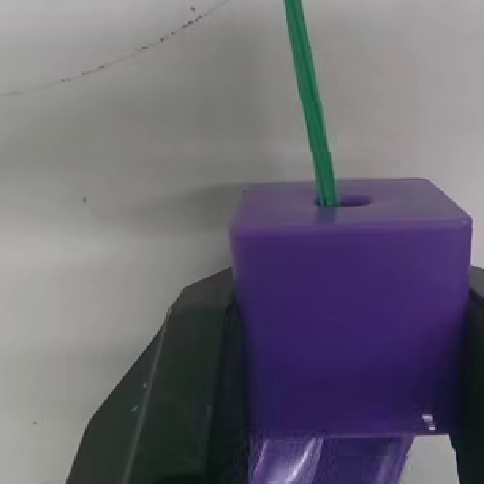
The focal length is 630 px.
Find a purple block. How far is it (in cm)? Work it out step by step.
Pixel: (351, 291)
Opposite edges: (240, 310), (465, 306)
Size in the image = √((465 − 240)² + (310 − 306)²) = 225 px
Physical size ≈ 2.8 cm
Depth = focal length × physical size ÷ size in the image = 630 × 2.8 ÷ 225 = 7.8 cm
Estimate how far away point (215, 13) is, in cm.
10.3
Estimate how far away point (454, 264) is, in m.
0.075
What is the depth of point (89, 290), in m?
0.116
